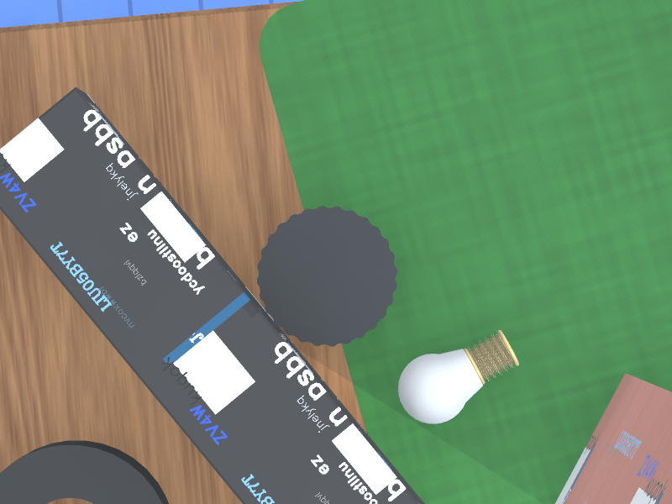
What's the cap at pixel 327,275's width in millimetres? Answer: roughly 45 mm
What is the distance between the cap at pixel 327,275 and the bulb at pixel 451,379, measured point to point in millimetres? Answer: Somewhere around 53 mm.
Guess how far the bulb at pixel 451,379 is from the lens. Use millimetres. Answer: Maybe 753 mm.
